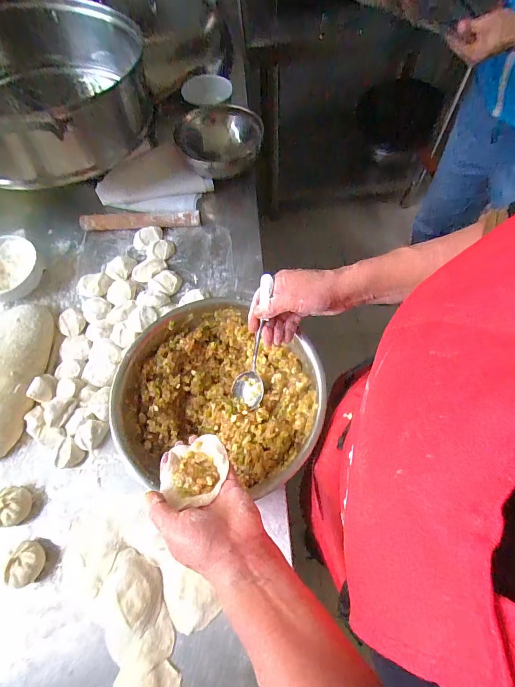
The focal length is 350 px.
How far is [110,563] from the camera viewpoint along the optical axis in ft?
1.354

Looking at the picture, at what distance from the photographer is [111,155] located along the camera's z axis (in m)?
0.603

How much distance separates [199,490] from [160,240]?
44.4cm

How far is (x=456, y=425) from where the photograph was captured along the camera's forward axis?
0.119m

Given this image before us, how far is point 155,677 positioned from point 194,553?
227 millimetres

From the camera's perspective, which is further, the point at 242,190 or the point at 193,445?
the point at 242,190

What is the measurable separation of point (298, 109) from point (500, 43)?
69.7 centimetres

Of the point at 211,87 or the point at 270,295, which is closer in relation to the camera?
the point at 270,295

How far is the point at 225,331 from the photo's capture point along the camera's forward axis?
499 mm

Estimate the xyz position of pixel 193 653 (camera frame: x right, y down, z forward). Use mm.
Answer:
(-71, 343, 383)

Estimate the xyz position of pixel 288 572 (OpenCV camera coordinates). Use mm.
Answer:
(24, 176, 266)

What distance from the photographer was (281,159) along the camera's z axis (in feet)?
4.470

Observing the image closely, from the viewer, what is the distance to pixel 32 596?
0.419 metres

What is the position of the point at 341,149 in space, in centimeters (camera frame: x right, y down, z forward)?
(31.2, -71.9, 128.8)

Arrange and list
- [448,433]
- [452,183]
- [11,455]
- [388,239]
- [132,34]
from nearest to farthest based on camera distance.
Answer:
[448,433] < [11,455] < [132,34] < [452,183] < [388,239]

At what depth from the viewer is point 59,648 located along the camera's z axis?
394 millimetres

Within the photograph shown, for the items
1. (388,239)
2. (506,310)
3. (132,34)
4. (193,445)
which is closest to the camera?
(506,310)

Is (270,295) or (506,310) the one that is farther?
(270,295)

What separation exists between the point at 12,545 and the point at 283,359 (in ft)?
1.389

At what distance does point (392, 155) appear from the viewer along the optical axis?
1.361m

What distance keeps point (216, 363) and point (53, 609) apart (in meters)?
0.353

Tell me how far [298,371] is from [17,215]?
0.620 m

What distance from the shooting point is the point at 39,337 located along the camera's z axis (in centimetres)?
52.2
